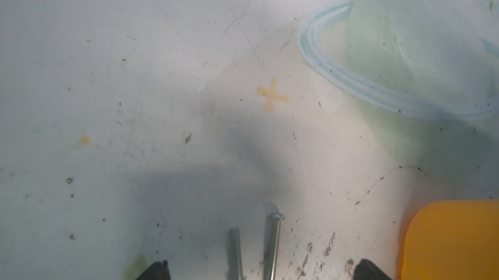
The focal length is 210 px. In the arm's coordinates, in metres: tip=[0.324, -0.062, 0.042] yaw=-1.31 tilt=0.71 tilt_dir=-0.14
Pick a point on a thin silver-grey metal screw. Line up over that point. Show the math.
Thin silver-grey metal screw: pixel (276, 217)
Going straight down, the gripper lands at: (243, 244)
Error right in the picture ≈ 0.022 m
Error up in the picture ≈ 0.015 m
Picture right, in the arm's axes = (cos(yaw), sin(yaw)) = (cos(-1.31), sin(-1.31)) = (0.258, -0.966)
Picture up, in the arm's axes = (-sin(yaw), cos(yaw)) = (0.966, 0.258)
Move = error right × picture right + error up × picture up = 0.022 × (0.258, -0.966) + 0.015 × (0.966, 0.258) = (0.020, -0.017) m
Goal = tip + move = (0.324, -0.062) + (0.020, -0.017) = (0.344, -0.079) m
Distance to move = √(0.020² + (-0.017)²) = 0.026 m
Lined up already (within 0.02 m)? 0.026 ≥ 0.02, so no
